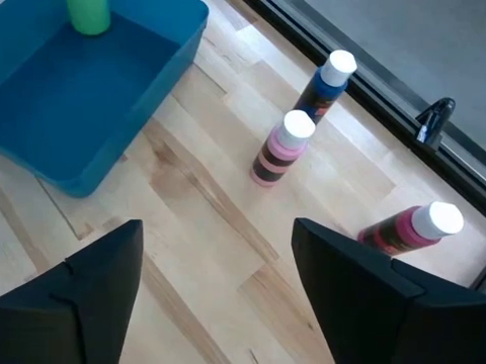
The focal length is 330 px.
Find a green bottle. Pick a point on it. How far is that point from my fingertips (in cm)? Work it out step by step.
Where the fingertips would meet: at (226, 235), depth: about 10.9 cm
Green bottle: at (87, 15), depth: about 38.9 cm
Ahead = object depth - fingertip depth = 38.9 - 10.9 = 28.0 cm
Right of the fingertips: about -13.8 cm
Down from the fingertips: about -21.3 cm
Distance = sqrt(ahead^2 + right^2 + down^2) = sqrt(28.0^2 + (-13.8)^2 + (-21.3)^2) = 37.8 cm
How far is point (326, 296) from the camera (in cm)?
8.6
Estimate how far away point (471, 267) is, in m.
0.338
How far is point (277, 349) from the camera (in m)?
0.293
